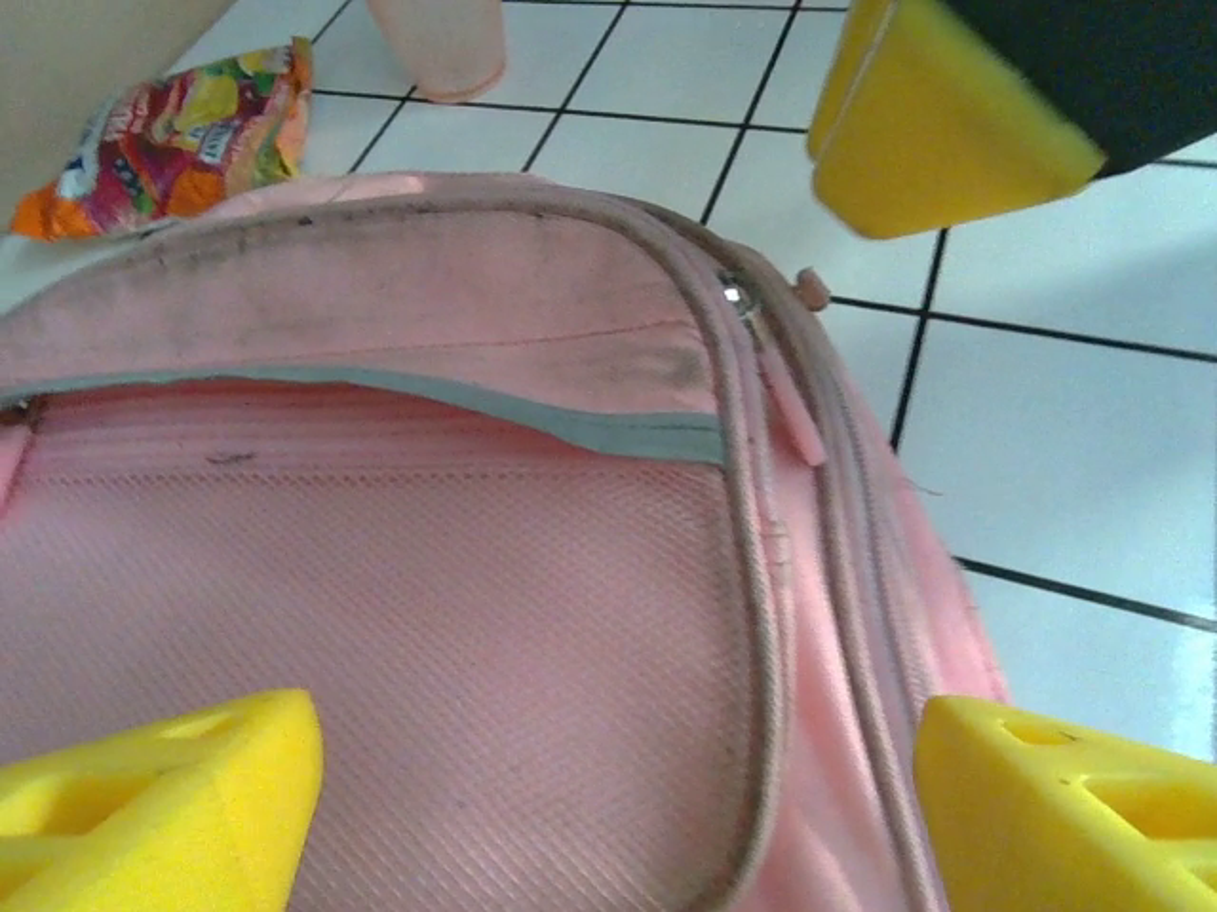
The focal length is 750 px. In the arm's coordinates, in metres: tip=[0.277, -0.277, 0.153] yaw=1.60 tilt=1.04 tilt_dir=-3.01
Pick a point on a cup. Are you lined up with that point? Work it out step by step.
Cup: at (440, 38)
Spot straight below the gripper: (704, 849)
Offset right in the picture ≈ -0.106 m
Offset up in the picture ≈ 0.370 m
Picture right, in the arm's axes = (cos(yaw), sin(yaw)) = (cos(1.60), sin(1.60)) = (-0.029, 1.000)
Picture up, in the arm's axes = (-sin(yaw), cos(yaw)) = (-1.000, -0.029)
Move = offset right × picture right + offset up × picture up = -0.106 × (-0.029, 1.000) + 0.370 × (-1.000, -0.029) = (-0.367, -0.117) m
Target = tip + move = (0.277, -0.277) + (-0.367, -0.117) = (-0.090, -0.394) m
Distance to move = √((-0.367)² + (-0.117)²) = 0.385 m
Lined up (within 0.02 m)? 0.385 ≥ 0.02, so no
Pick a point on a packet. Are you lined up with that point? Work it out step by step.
Packet: at (173, 143)
Spot straight below the gripper: (704, 849)
Offset right in the picture ≈ -0.250 m
Offset up in the picture ≈ 0.326 m
Picture right, in the arm's axes = (cos(yaw), sin(yaw)) = (cos(1.60), sin(1.60)) = (-0.029, 1.000)
Picture up, in the arm's axes = (-sin(yaw), cos(yaw)) = (-1.000, -0.029)
Move = offset right × picture right + offset up × picture up = -0.250 × (-0.029, 1.000) + 0.326 × (-1.000, -0.029) = (-0.319, -0.259) m
Target = tip + move = (0.277, -0.277) + (-0.319, -0.259) = (-0.042, -0.536) m
Distance to move = √((-0.319)² + (-0.259)²) = 0.411 m
Lined up (within 0.02 m)? 0.411 ≥ 0.02, so no
